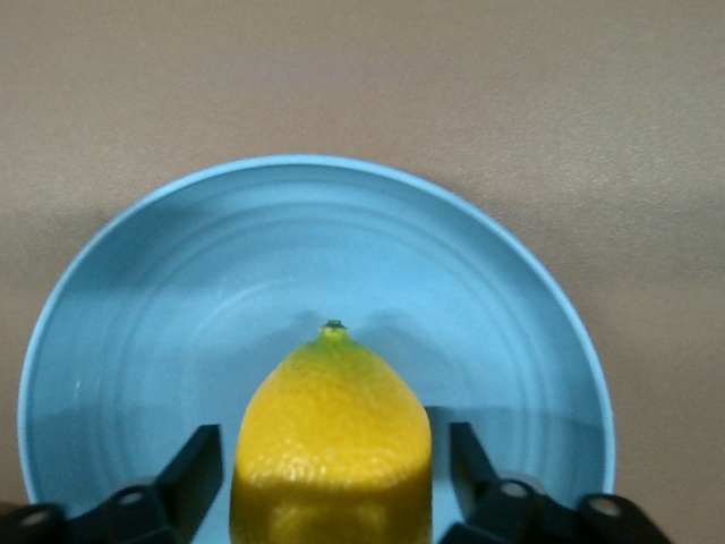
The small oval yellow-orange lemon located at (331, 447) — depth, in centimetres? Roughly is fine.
It's about 11 centimetres away.
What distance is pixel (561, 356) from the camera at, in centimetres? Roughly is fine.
Pixel (561, 356) sits about 14 centimetres away.
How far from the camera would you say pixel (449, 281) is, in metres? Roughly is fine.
About 0.15 metres.
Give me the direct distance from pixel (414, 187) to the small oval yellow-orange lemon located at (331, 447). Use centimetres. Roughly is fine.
Just about 7 centimetres.
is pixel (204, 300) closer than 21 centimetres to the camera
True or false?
true
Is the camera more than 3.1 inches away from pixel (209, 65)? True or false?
true
